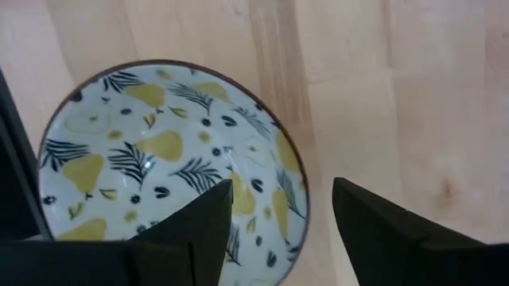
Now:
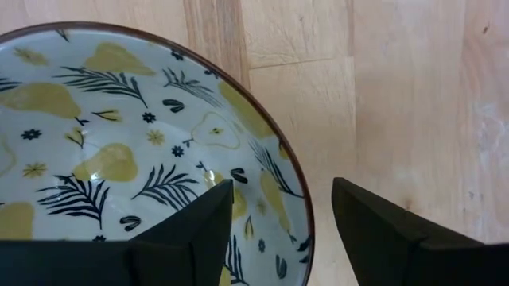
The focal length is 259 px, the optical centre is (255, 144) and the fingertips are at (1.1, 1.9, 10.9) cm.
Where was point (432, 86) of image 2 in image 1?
[462, 85]
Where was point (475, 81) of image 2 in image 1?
[501, 78]
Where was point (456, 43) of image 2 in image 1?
[480, 47]
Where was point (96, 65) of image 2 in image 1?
[196, 87]
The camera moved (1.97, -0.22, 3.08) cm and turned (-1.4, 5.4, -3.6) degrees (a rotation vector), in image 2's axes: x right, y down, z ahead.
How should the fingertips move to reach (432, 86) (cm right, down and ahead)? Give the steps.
Match in image 1: (462, 85)
Lens distortion: small
With the camera's turn undone = (462, 85) rotated by (1.4, -5.4, 3.6) degrees = (429, 94)
Disparity in y = 94 − 86 = 8 px, too small to triangulate
Depth by eye ≈ 11.2 cm
Right of the camera = (x − centre x) × depth / focal length = (432 − 255) × 11.2 / 259 = 7.7 cm
Down from the camera = (y − centre y) × depth / focal length = (86 − 144) × 11.2 / 259 = -2.5 cm
From the fingertips = (right, down, depth) − fingertips = (7.7, -2.5, 11.2) − (1.1, 1.9, 10.9) = (6.6, -4.4, 0.3) cm
Is that point where the fingertips would close? no
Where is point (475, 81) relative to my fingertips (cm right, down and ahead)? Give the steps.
Match in image 1: (501, 78)
Lens distortion: small, but there's too little parallax to triangulate reliably
Depth by eye ≈ 11.1 cm
Right of the camera ≈ 9.6 cm
Down from the camera ≈ -2.8 cm
From the fingertips = (right, down, depth) − fingertips = (9.6, -2.8, 11.1) − (1.1, 1.9, 10.9) = (8.5, -4.7, 0.2) cm
Is that point where the fingertips would close? no
